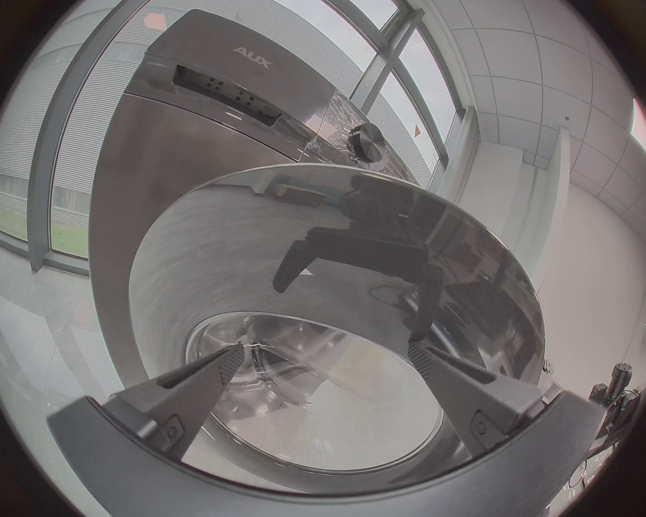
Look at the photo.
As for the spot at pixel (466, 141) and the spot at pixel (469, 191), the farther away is the spot at pixel (469, 191).
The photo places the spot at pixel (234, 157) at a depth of 15 cm.
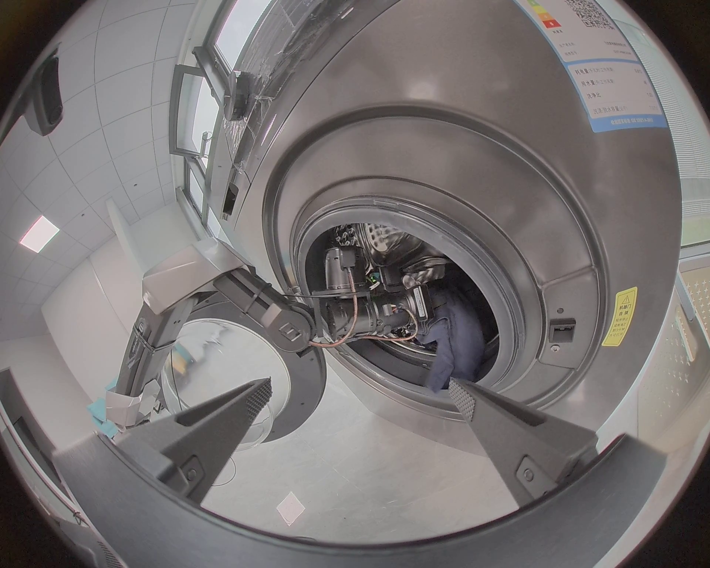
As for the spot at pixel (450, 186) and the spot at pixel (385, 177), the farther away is the spot at pixel (385, 177).
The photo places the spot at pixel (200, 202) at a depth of 242 cm.
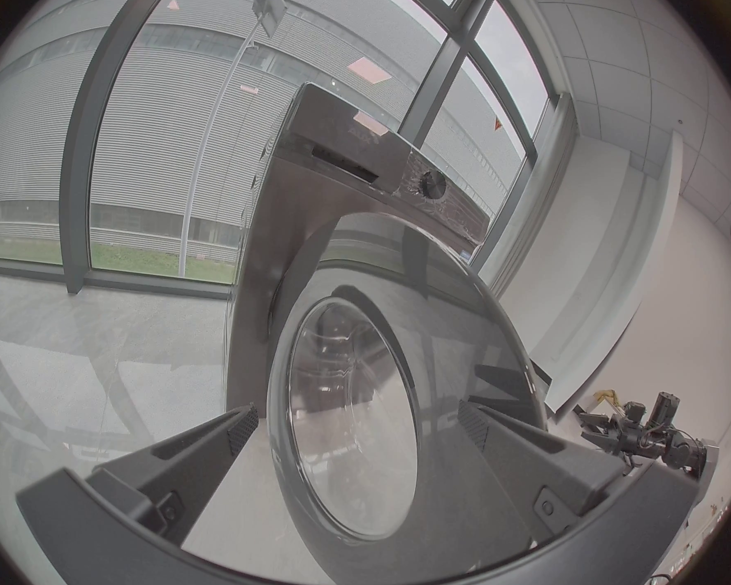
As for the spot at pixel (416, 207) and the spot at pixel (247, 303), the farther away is the spot at pixel (416, 207).
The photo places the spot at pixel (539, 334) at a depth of 204 cm.
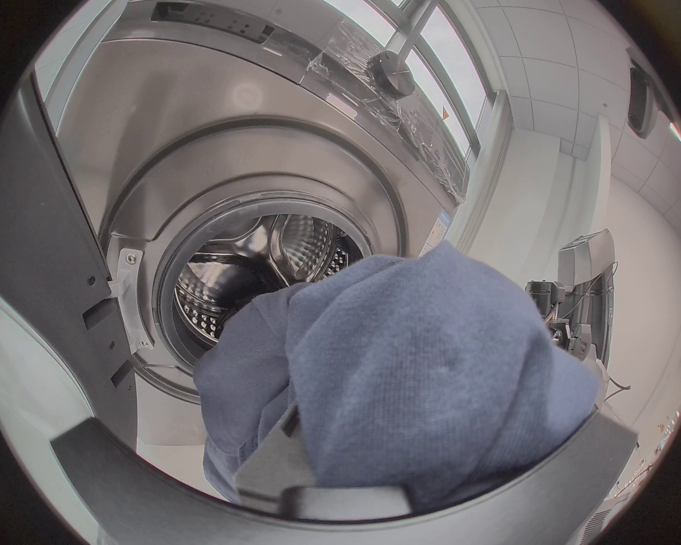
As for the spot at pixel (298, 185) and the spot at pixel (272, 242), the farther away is the spot at pixel (272, 242).
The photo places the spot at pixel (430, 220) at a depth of 31 cm.
